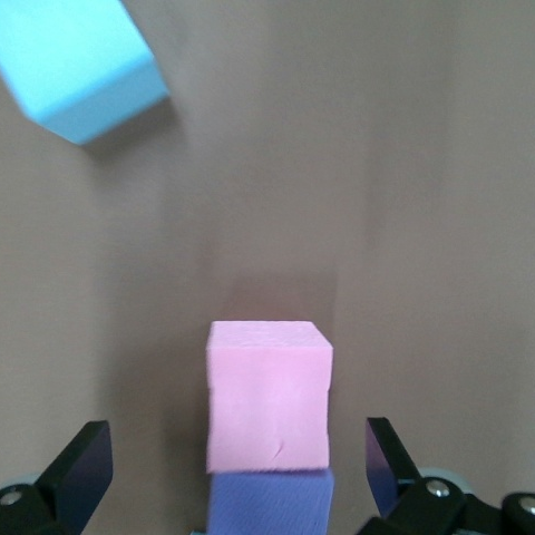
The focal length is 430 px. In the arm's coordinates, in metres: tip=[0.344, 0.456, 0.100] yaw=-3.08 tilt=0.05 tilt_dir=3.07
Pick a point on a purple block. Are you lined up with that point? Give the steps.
Purple block: at (271, 509)
Spot straight below the gripper: (238, 384)
Offset right in the image ≈ 0.015 m
Offset up in the image ≈ -0.064 m
Image right, in the arm's axes = (cos(yaw), sin(yaw)) = (cos(-3.08), sin(-3.08)) = (-0.998, -0.062)
Image up, in the arm's axes = (-sin(yaw), cos(yaw)) = (0.062, -0.998)
Move = offset right · image right + offset up · image up = 0.015 · (-0.998, -0.062) + (-0.064) · (0.062, -0.998) = (-0.019, 0.063) m
Target = tip + move = (0.344, 0.456) + (-0.019, 0.063) = (0.325, 0.519) m
Distance to move = √((-0.019)² + 0.063²) = 0.066 m
Lined up (within 0.02 m)? 0.066 ≥ 0.02, so no
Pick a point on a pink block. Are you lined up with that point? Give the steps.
Pink block: at (271, 390)
Spot straight below the gripper: (238, 384)
Offset right in the image ≈ 0.016 m
Offset up in the image ≈ -0.004 m
Image right, in the arm's axes = (cos(yaw), sin(yaw)) = (cos(-3.08), sin(-3.08)) = (-0.998, -0.062)
Image up, in the arm's axes = (-sin(yaw), cos(yaw)) = (0.062, -0.998)
Move = offset right · image right + offset up · image up = 0.016 · (-0.998, -0.062) + (-0.004) · (0.062, -0.998) = (-0.016, 0.003) m
Target = tip + move = (0.344, 0.456) + (-0.016, 0.003) = (0.328, 0.459) m
Distance to move = √((-0.016)² + 0.003²) = 0.016 m
Lined up (within 0.02 m)? 0.016 < 0.02, so yes
